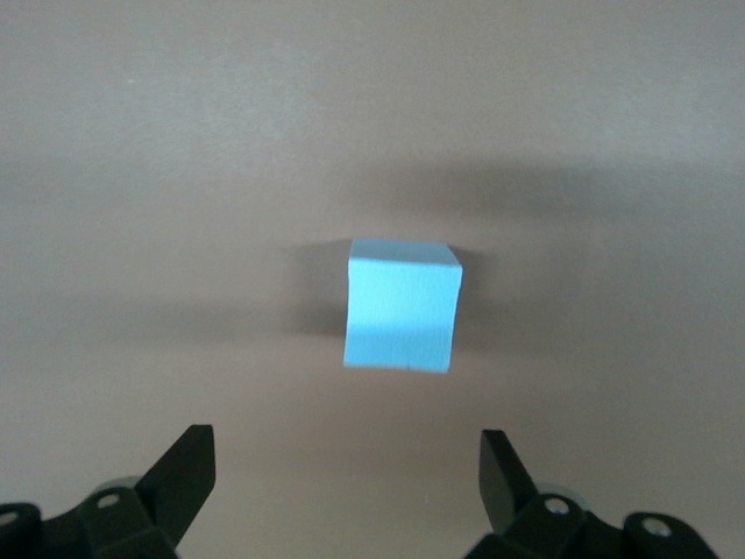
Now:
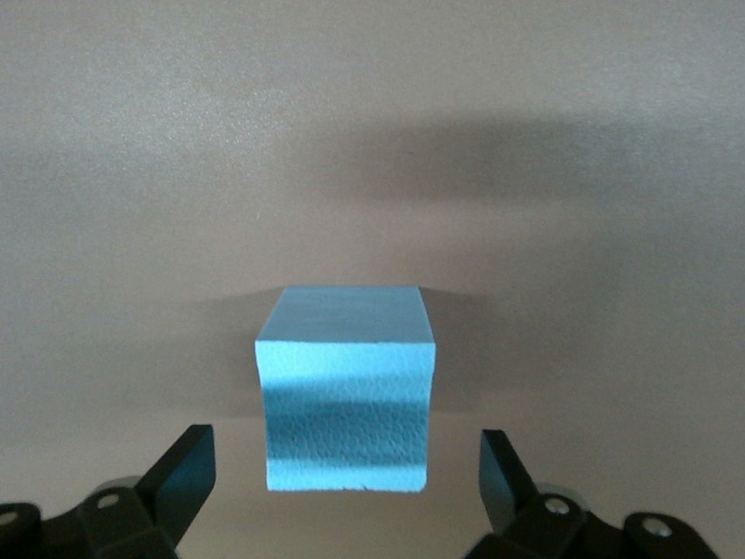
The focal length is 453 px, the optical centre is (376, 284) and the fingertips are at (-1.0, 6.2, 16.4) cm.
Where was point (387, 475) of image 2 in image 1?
[424, 358]
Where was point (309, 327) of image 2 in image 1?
[379, 257]
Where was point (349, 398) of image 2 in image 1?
[404, 304]
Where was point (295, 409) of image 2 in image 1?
[369, 310]
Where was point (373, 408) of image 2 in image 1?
[419, 311]
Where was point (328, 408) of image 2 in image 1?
[390, 311]
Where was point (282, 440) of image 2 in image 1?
[359, 330]
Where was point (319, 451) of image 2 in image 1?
[382, 340]
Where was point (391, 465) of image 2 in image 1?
[428, 352]
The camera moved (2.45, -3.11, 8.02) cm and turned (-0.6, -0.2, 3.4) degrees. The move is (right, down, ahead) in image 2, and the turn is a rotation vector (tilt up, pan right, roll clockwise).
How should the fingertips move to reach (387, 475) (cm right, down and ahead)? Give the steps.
In image 1: (424, 358)
Lens distortion: small
Without the rotation = (424, 358) rotated by (0.6, 0.2, -3.4) degrees = (430, 350)
Shift in y = 350 − 475 = -125 px
Pixels from centre = 350 − 284 = 66 px
Depth = (focal length × move down − pixels from centre × move ahead) / shift = (453 × (-3.11) − 66 × 8.02) / (-125) = (-1408.83 − 529.32) / (-125) = -1938.15 / (-125) = 15.5 cm
Right of the camera = (x − centre x) × depth / focal length = (387 − 376) × 15.5 / 453 = 0.4 cm
Down from the camera = (y − centre y) × depth / focal length = (475 − 284) × 15.5 / 453 = 6.5 cm
Offset = (right, down, depth) − fingertips = (0.4, 6.5, 15.5) − (-1.0, 6.2, 16.4) = (1.4, 0.3, -0.9) cm
Between the fingers? yes
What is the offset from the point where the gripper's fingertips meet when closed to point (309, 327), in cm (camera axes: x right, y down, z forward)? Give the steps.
In image 1: (379, 257)
Lens distortion: small
Without the rotation = (379, 257) rotated by (0.6, 0.2, -3.4) degrees = (379, 252)
Shift in y = 252 − 327 = -75 px
Pixels from centre = 252 − 284 = -32 px
Depth = (focal length × move down − pixels from centre × move ahead) / shift = (453 × (-3.11) − (-32) × 8.02) / (-75) = (-1408.83 − (-256.64)) / (-75) = -1152.19 / (-75) = 15.4 cm
Right of the camera = (x − centre x) × depth / focal length = (309 − 376) × 15.4 / 453 = -2.3 cm
Down from the camera = (y − centre y) × depth / focal length = (327 − 284) × 15.4 / 453 = 1.5 cm
Offset = (right, down, depth) − fingertips = (-2.3, 1.5, 15.4) − (-1.0, 6.2, 16.4) = (-1.3, -4.7, -1.0) cm
Between the fingers? no
